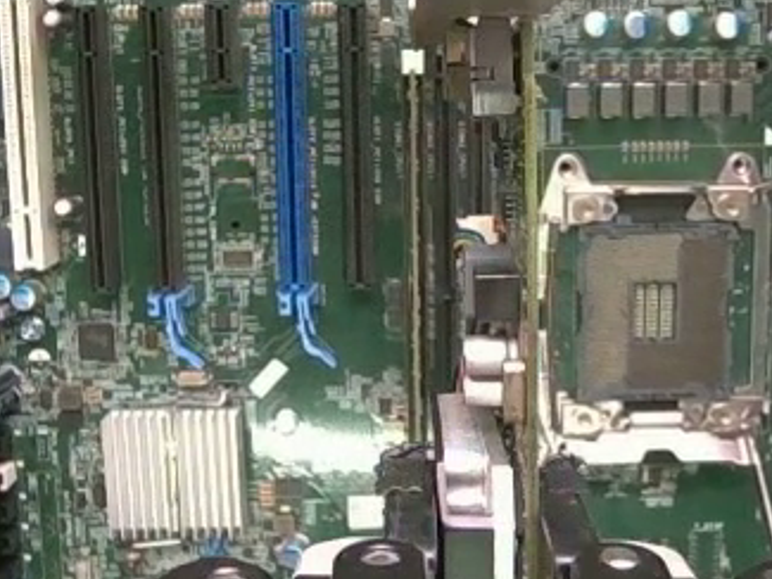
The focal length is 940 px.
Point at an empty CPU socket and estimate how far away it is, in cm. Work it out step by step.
Location: (654, 309)
Opposite edges: (655, 399), (659, 225)
Apparent size = sqrt((659 - 655)^2 + (399 - 225)^2) = 174 px
Actual size ≈ 5.7 cm
Depth = focal length * actual size / apparent size = 940 * 5.7 / 174 = 30.8 cm
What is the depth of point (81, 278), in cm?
30.2
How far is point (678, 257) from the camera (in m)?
0.303
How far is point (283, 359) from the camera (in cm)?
30.6
